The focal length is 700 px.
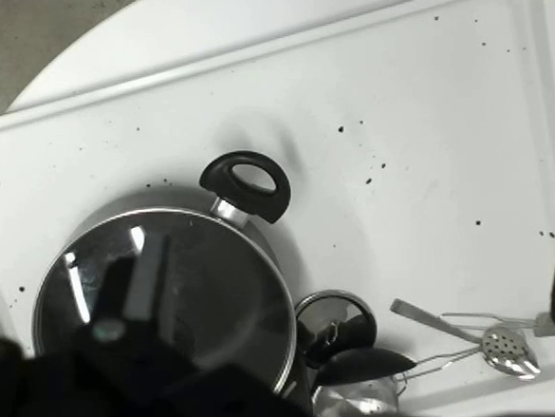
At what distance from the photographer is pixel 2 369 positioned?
0.332 feet

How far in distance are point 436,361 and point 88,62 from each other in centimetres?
48.9

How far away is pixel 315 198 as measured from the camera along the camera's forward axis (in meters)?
0.741

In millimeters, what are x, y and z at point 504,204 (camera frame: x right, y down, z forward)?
(236, -5, 747)

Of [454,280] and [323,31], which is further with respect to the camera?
[454,280]

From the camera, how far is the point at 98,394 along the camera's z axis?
0.108 metres

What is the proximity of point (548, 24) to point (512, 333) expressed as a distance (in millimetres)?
320

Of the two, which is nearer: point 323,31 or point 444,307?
point 323,31

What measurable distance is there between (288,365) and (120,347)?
577 millimetres

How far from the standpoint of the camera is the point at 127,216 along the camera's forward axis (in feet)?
2.130

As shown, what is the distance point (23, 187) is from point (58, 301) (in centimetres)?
13.7

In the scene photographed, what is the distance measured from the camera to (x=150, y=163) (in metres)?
0.727

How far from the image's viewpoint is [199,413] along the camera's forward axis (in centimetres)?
9.0

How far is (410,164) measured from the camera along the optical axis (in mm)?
734

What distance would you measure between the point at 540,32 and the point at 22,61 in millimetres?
1093

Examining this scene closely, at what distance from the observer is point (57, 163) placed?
72.5 cm

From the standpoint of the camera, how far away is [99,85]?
694mm

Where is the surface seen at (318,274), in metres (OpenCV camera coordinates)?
(0.043, 0.072, 0.763)

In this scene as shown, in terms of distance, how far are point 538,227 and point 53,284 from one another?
501 millimetres

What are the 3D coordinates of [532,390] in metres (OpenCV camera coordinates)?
(0.273, 0.196, 0.780)
